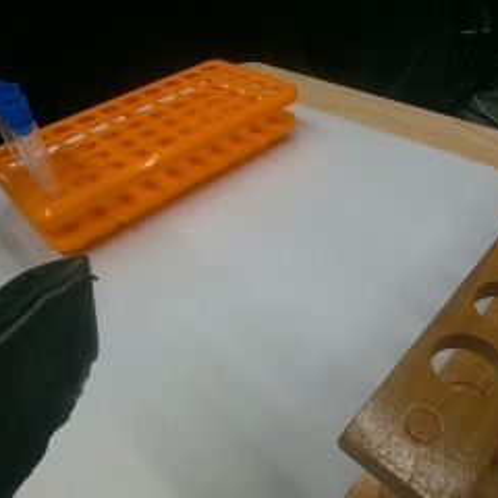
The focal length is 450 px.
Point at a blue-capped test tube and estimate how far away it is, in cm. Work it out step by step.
Position in the image: (11, 106)
Endpoints: (8, 96), (55, 195)
Span in pixels = sqrt((55 - 8)**2 + (195 - 96)**2) = 110 px
Real span ~ 6.5 cm
Distance = focal length * real span / span in pixels = 450 * 6.5 / 110 = 26.6 cm
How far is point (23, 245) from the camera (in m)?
0.342
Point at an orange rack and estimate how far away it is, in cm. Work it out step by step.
Position in the image: (135, 150)
Endpoints: (17, 207), (293, 87)
Span in pixels = sqrt((293 - 17)**2 + (207 - 87)**2) = 301 px
Real span ~ 24.0 cm
Distance = focal length * real span / span in pixels = 450 * 24.0 / 301 = 35.9 cm
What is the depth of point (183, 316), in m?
0.276
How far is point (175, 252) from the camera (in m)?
0.321
